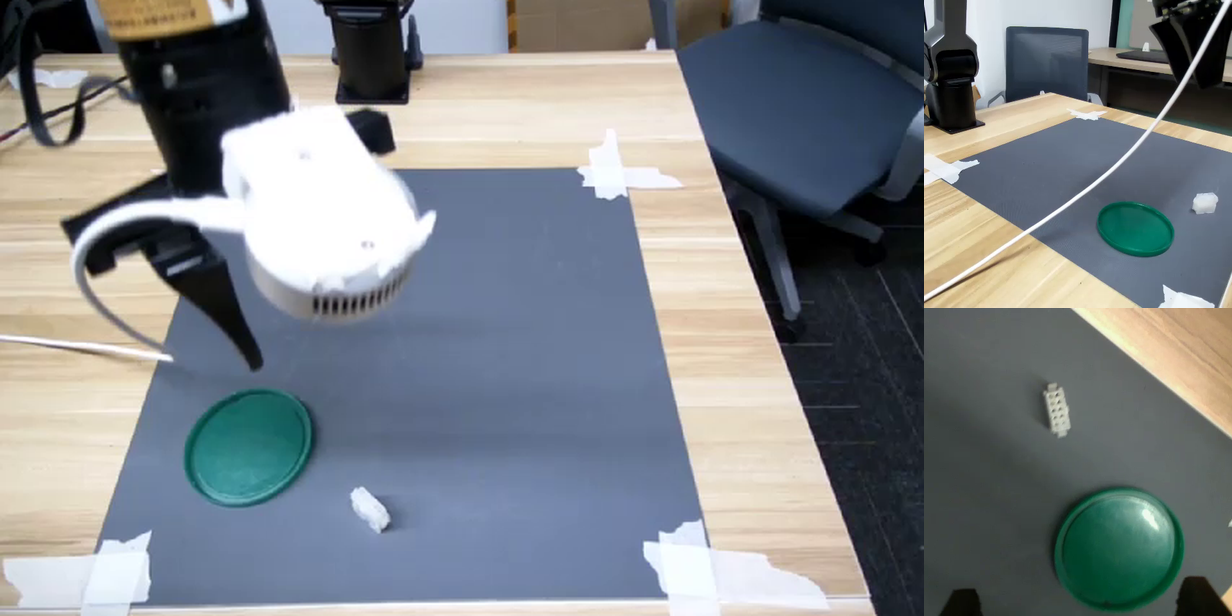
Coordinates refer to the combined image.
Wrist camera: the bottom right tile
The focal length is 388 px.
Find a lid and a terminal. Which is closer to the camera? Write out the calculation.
Lid: pixel (1119, 547), depth ≈ 26.6 cm
Terminal: pixel (1056, 411), depth ≈ 22.6 cm
Depths: 22.6 < 26.6
Closer to the camera: terminal
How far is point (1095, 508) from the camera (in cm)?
25.9
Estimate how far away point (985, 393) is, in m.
0.240
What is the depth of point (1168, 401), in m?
0.251
